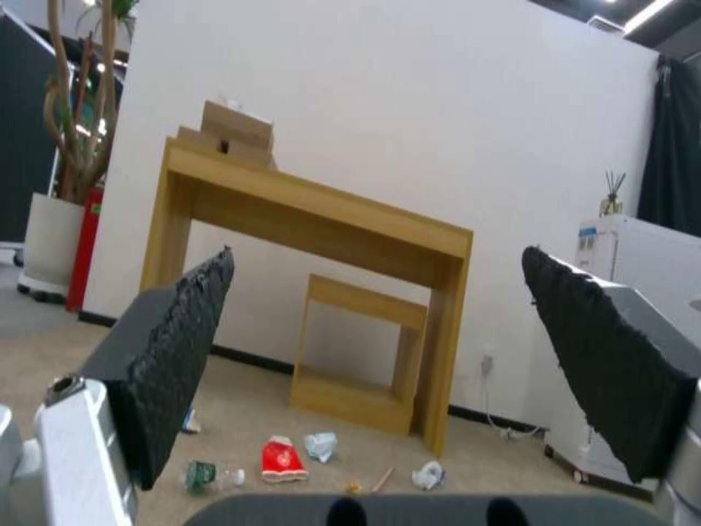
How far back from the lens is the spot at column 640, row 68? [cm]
239.7 cm
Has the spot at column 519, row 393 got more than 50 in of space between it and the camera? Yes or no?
yes
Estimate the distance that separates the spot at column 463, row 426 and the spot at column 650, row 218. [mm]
1656 mm
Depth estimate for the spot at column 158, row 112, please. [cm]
203.1 cm
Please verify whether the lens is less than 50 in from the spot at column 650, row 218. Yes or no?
no
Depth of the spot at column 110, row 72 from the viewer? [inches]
83.7 in
